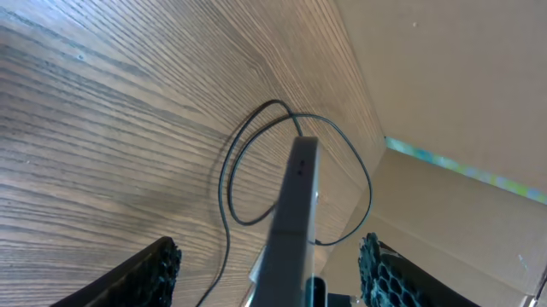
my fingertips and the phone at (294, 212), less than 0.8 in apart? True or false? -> False
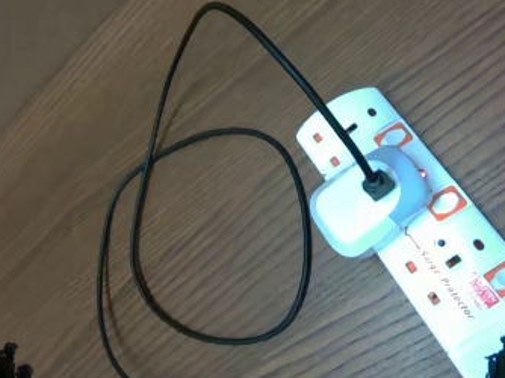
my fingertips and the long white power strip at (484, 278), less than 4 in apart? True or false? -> False
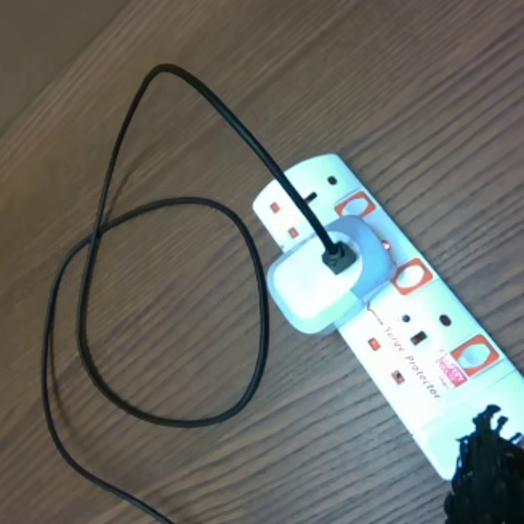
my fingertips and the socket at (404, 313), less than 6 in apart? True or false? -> False
